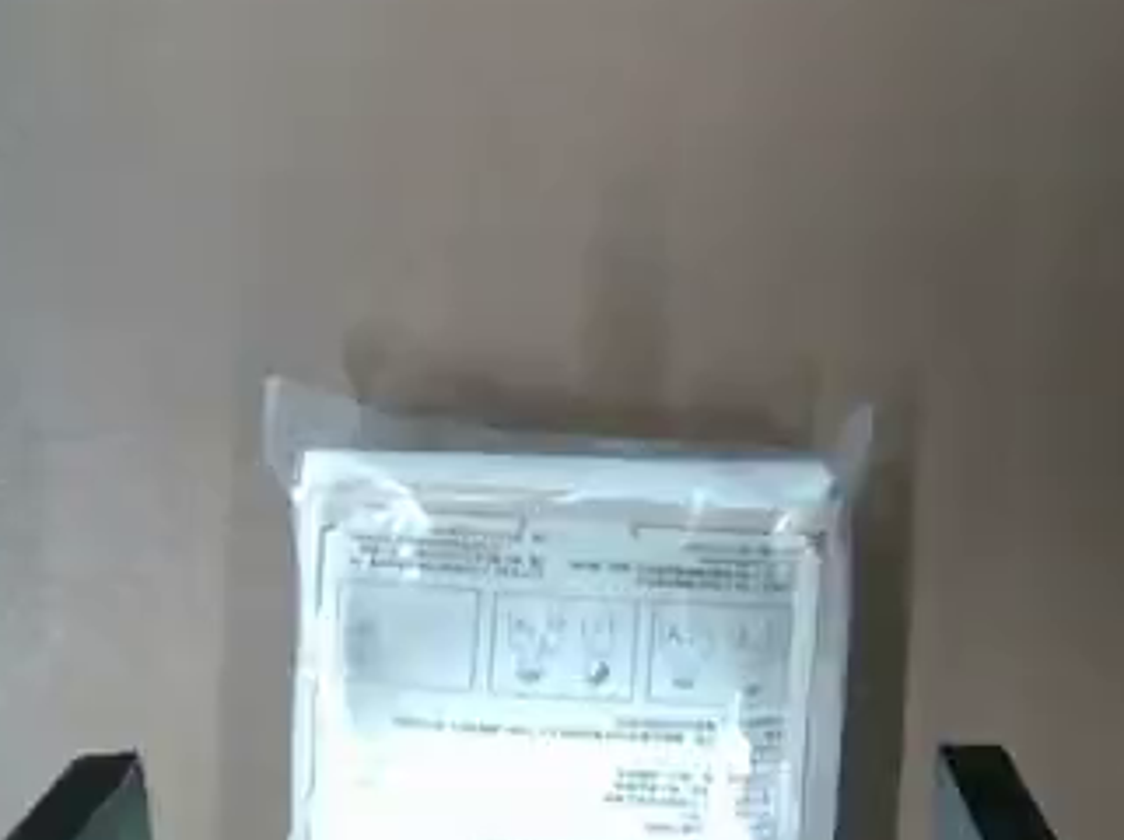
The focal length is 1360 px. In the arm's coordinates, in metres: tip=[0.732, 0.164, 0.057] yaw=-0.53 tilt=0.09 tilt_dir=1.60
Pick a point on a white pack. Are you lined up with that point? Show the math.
White pack: pixel (572, 649)
Going straight down, the gripper lands at: (575, 684)
Gap right in the image ≈ -0.001 m
Gap up in the image ≈ 0.005 m
Image right, in the arm's axes = (cos(yaw), sin(yaw)) = (cos(-0.53), sin(-0.53)) = (0.863, -0.506)
Image up, in the arm's axes = (-sin(yaw), cos(yaw)) = (0.506, 0.863)
Move = gap right × image right + gap up × image up = -0.001 × (0.863, -0.506) + 0.005 × (0.506, 0.863) = (0.002, 0.005) m
New position = tip + move = (0.732, 0.164) + (0.002, 0.005) = (0.734, 0.169) m
Length of the move = √(0.002² + 0.005²) = 0.005 m
Lined up (within 0.02 m)? 0.005 < 0.02, so yes
